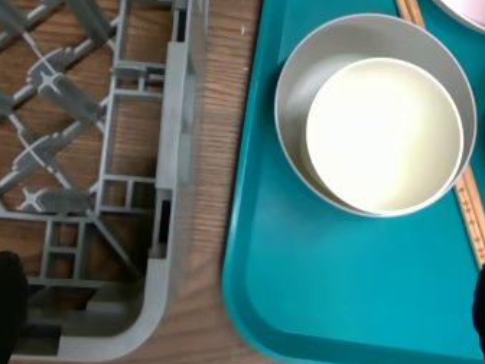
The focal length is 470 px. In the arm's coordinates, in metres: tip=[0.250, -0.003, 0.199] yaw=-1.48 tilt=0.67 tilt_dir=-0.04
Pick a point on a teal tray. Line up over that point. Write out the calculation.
Teal tray: at (348, 285)
Spot straight below the gripper: (216, 233)
Error right in the image ≈ 0.084 m
Error up in the image ≈ -0.032 m
Image right, in the arm's axes = (cos(yaw), sin(yaw)) = (cos(-1.48), sin(-1.48)) = (0.091, -0.996)
Image up, in the arm's axes = (-sin(yaw), cos(yaw)) = (0.996, 0.091)
Move = error right * image right + error up * image up = 0.084 * (0.091, -0.996) + (-0.032) * (0.996, 0.091) = (-0.024, -0.087) m
Target = tip + move = (0.250, -0.003) + (-0.024, -0.087) = (0.226, -0.090) m
Length of the move = sqrt((-0.024)^2 + (-0.087)^2) = 0.090 m
Lined up already (within 0.02 m)? 0.090 >= 0.02, so no
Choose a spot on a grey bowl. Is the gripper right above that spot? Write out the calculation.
Grey bowl: at (361, 36)
Spot straight below the gripper: (216, 233)
Error right in the image ≈ 0.083 m
Error up in the image ≈ 0.119 m
Image right, in the arm's axes = (cos(yaw), sin(yaw)) = (cos(-1.48), sin(-1.48)) = (0.091, -0.996)
Image up, in the arm's axes = (-sin(yaw), cos(yaw)) = (0.996, 0.091)
Move = error right * image right + error up * image up = 0.083 * (0.091, -0.996) + 0.119 * (0.996, 0.091) = (0.126, -0.072) m
Target = tip + move = (0.250, -0.003) + (0.126, -0.072) = (0.376, -0.075) m
Length of the move = sqrt(0.126^2 + (-0.072)^2) = 0.145 m
Lined up (within 0.02 m)? 0.145 >= 0.02, so no
